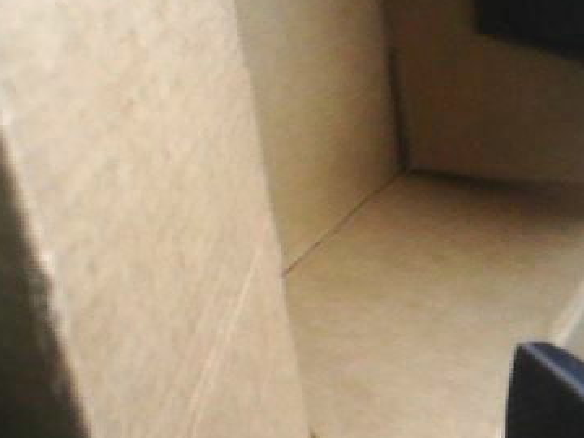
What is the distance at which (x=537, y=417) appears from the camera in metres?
0.113

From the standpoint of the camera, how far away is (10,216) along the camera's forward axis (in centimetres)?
9.1

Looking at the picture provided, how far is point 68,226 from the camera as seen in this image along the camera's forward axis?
99 millimetres

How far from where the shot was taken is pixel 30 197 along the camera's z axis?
9.1 cm

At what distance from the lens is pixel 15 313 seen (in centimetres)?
9.9

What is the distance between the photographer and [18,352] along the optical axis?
0.340 feet

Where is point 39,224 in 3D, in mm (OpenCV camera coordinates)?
(-30, 1, 93)

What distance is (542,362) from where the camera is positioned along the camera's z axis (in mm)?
111

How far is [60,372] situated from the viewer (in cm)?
10.2

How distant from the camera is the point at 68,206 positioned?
0.099m
